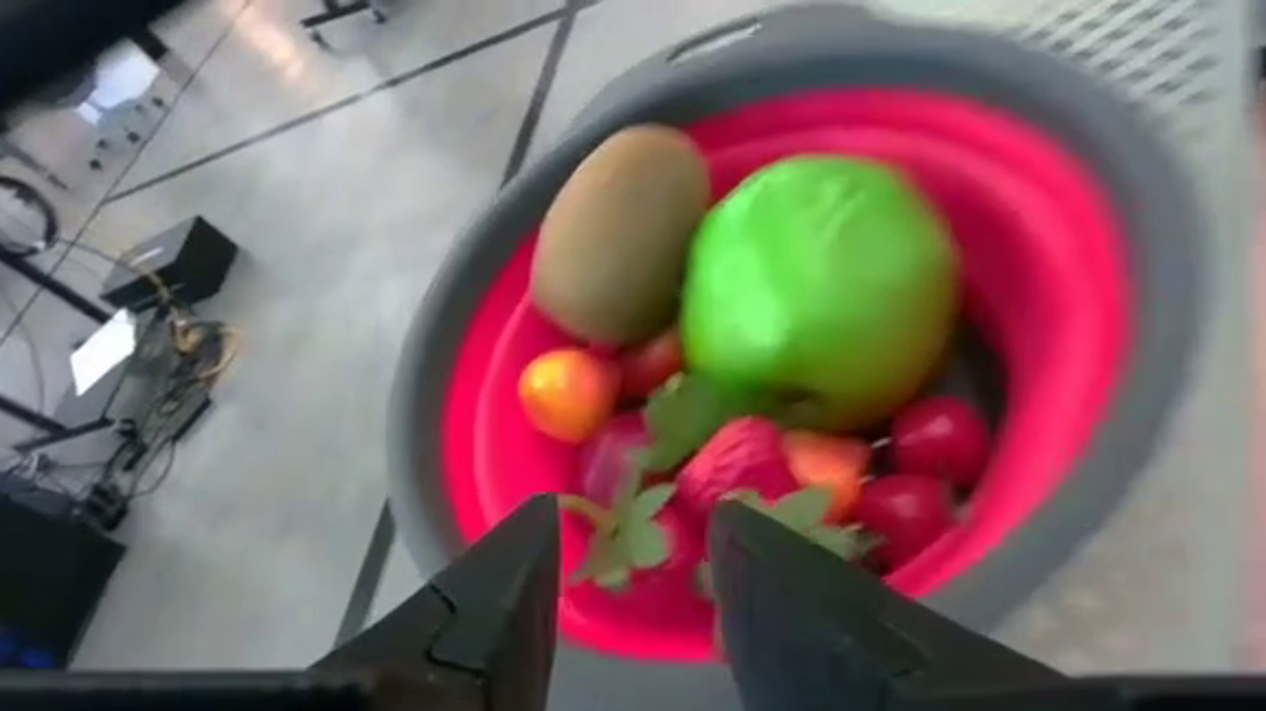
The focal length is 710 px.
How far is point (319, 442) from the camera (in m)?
1.99
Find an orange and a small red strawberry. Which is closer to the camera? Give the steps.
Orange: at (567, 380), depth ≈ 22.3 cm
Small red strawberry: at (742, 461), depth ≈ 17.5 cm
Compare the depths: 17.5 < 22.3
Closer: small red strawberry
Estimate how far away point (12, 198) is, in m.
2.32
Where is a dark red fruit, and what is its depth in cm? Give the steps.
Position in the image: (942, 429)
Edges: (932, 476), (950, 399)
Size in the image = √((950 − 932)² + (476 − 399)²) = 79 px
True size ≈ 2.2 cm
Distance from the camera = focal length × true size / size in the image = 710 × 2.2 / 79 = 19.8 cm
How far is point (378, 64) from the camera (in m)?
3.15
